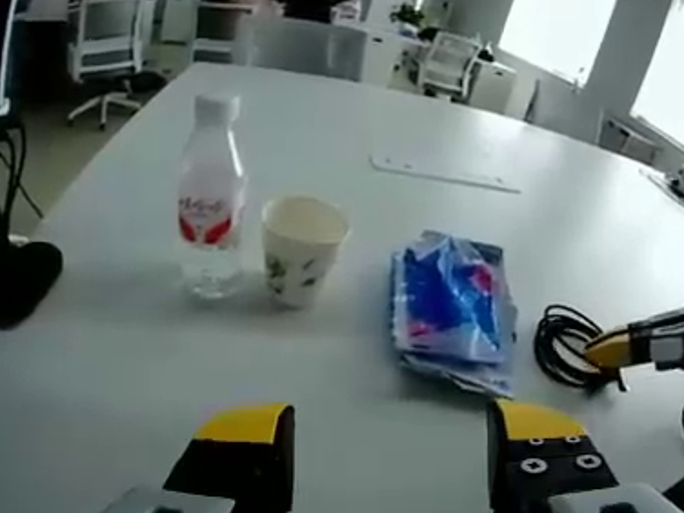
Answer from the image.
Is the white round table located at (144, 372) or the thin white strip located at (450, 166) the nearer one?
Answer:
white round table
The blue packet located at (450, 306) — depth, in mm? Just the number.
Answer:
318
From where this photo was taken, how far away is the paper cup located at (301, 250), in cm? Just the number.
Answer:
28.6
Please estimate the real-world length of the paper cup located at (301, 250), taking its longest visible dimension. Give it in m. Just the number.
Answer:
0.091
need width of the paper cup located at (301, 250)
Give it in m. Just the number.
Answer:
0.061
